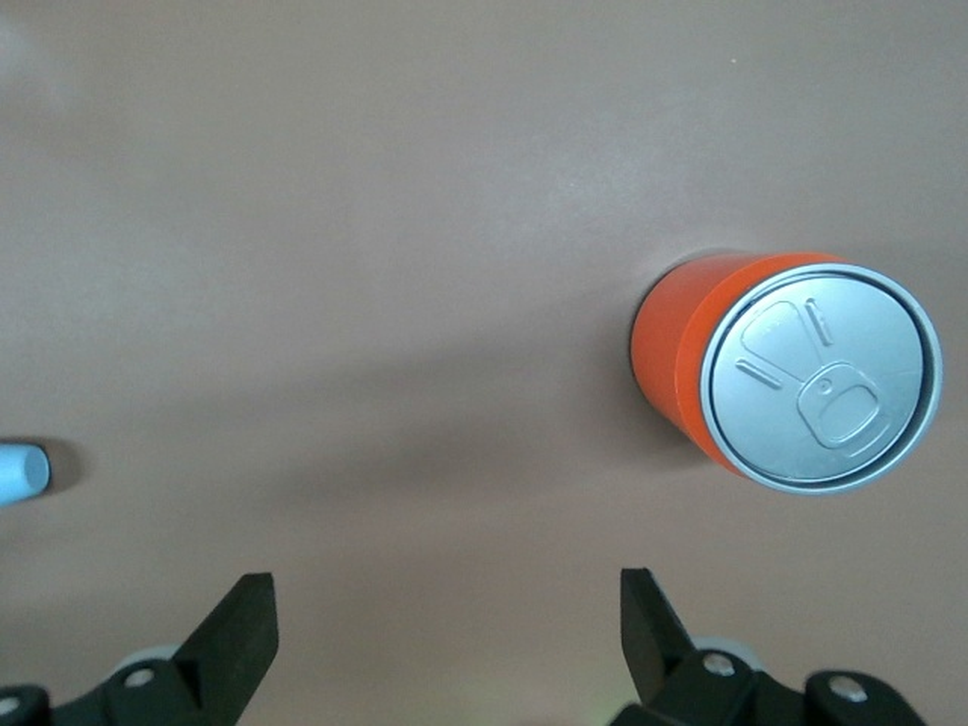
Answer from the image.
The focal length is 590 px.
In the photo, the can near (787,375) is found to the right of the gripper.
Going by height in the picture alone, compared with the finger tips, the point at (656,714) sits lower.
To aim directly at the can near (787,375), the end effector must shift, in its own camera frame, up.
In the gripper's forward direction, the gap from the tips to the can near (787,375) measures 24.4 cm.
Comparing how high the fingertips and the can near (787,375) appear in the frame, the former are lower.
